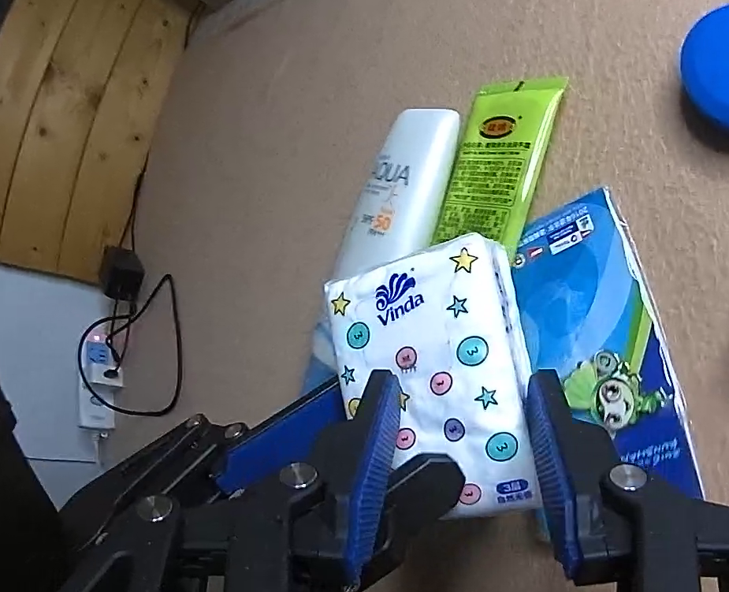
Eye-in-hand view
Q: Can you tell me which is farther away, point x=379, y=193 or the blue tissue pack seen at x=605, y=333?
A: point x=379, y=193
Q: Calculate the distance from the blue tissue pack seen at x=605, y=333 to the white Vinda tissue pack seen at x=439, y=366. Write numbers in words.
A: fifty-nine millimetres
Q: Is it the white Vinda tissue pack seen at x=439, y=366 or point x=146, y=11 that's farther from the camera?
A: point x=146, y=11
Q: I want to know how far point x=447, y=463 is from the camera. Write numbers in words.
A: one hundred ten millimetres
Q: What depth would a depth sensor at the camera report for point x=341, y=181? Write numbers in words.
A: two hundred fifty-five millimetres
